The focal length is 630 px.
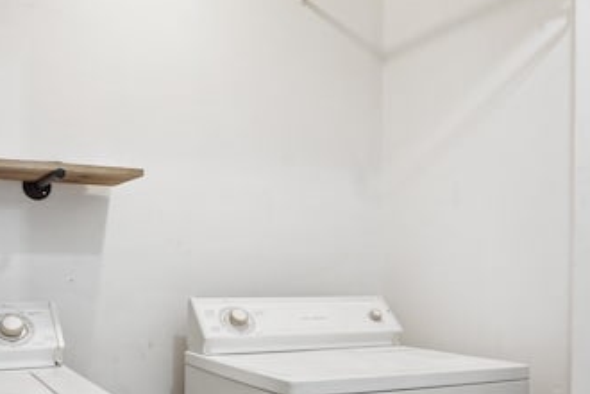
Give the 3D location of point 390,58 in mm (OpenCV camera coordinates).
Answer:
(351, -517, 2527)

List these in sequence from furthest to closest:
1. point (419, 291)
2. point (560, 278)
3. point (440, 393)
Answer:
point (419, 291), point (560, 278), point (440, 393)

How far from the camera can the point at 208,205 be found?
210cm

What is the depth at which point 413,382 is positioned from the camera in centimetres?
150

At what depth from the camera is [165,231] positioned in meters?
2.00

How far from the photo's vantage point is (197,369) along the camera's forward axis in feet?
5.84

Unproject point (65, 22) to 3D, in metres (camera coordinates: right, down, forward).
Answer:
(-0.70, -0.53, 1.91)

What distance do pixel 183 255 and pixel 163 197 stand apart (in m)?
0.20

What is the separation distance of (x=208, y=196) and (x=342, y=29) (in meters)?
0.85

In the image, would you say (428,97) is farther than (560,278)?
Yes

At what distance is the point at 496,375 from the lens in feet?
5.38

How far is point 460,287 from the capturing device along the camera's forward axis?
2.15 meters

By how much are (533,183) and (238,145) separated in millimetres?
925

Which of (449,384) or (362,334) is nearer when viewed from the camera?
(449,384)

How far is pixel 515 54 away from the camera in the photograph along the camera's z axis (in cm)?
203

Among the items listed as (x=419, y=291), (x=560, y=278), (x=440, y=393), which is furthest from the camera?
(x=419, y=291)

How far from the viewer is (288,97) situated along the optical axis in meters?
2.31

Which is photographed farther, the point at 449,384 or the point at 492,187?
the point at 492,187

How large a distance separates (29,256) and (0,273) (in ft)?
0.30

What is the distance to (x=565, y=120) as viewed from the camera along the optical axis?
1878 mm

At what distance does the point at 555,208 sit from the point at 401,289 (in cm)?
68

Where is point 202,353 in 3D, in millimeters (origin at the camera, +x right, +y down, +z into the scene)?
(-265, 450, 1758)

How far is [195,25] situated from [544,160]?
116 centimetres
